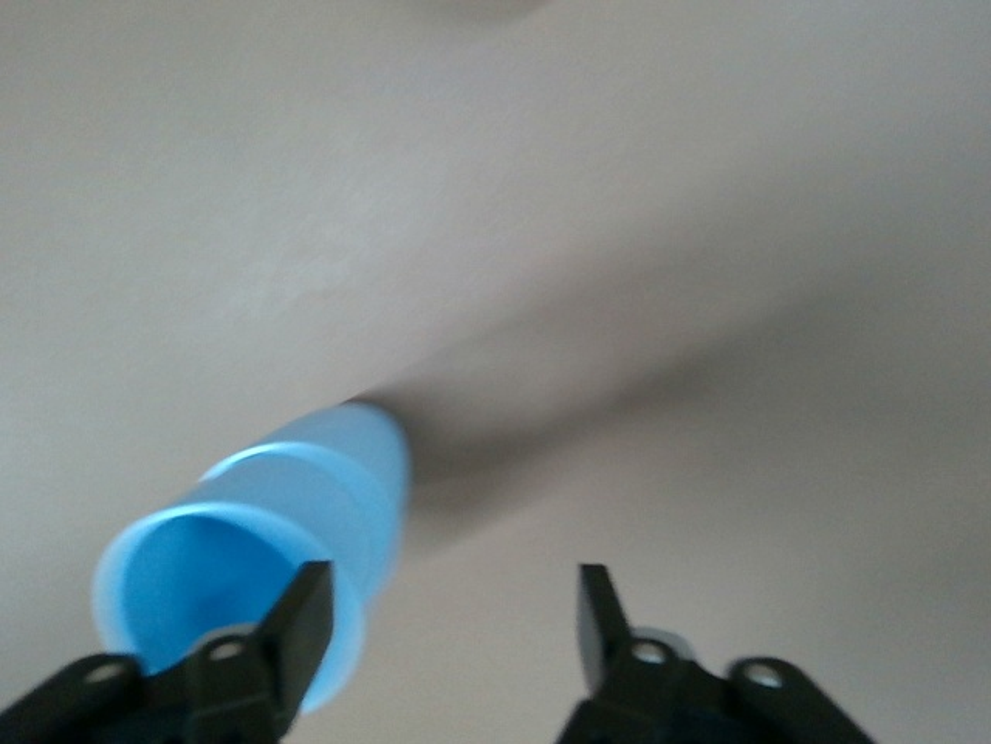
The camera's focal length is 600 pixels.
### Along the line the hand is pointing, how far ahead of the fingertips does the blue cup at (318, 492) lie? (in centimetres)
3.1 cm.

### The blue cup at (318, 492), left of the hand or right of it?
Left.

